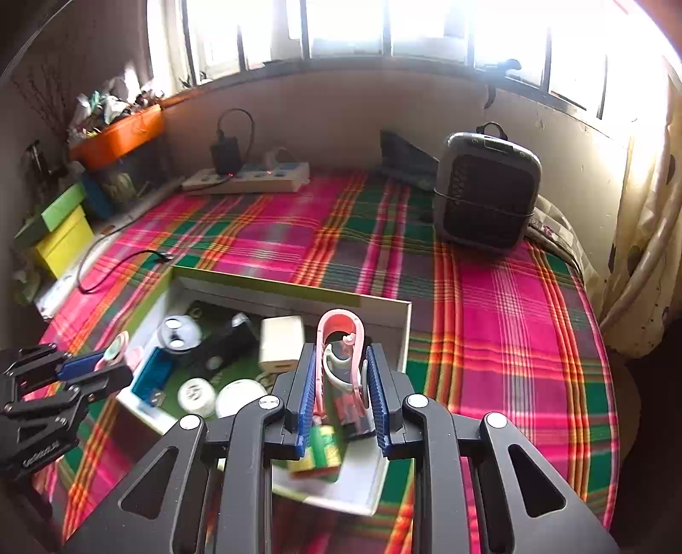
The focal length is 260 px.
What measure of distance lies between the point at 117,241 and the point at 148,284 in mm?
212

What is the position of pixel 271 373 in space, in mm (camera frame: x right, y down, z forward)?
(-52, 68, 191)

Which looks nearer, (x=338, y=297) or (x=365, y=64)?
(x=338, y=297)

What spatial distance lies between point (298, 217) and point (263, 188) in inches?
4.57

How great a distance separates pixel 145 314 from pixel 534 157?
1.402ft

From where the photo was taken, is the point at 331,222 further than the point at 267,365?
Yes

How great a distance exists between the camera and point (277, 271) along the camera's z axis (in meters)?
0.27

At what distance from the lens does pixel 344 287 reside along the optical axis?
25.3cm

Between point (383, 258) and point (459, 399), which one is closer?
point (459, 399)

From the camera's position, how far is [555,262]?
27.0 cm

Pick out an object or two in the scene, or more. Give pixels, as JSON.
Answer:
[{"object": "pink loop-shaped clip", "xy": [341, 337]}, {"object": "orange tray", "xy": [119, 137]}]

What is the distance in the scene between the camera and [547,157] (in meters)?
0.31

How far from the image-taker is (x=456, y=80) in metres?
0.29

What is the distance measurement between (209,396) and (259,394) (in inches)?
1.88

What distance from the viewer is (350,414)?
158mm

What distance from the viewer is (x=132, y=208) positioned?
451 mm

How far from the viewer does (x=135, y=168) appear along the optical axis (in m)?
0.43

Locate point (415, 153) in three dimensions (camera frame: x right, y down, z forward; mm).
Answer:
(122, -212, 367)
